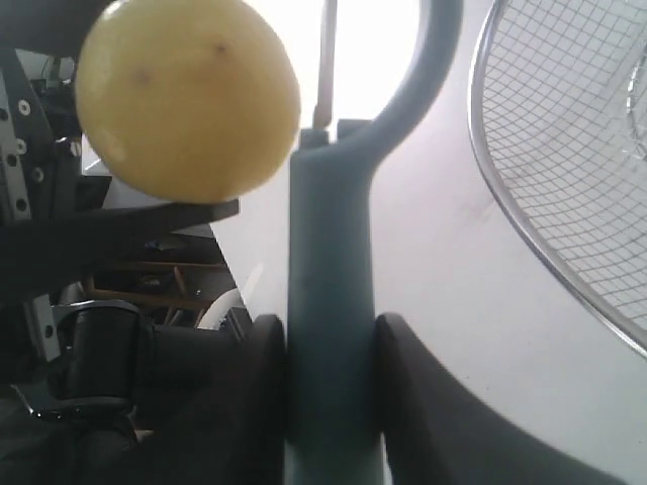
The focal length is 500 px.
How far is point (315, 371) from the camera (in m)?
0.100
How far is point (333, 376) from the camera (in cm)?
10.0
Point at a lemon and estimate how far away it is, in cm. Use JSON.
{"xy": [187, 88], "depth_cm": 11.9}
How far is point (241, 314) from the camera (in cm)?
52.9
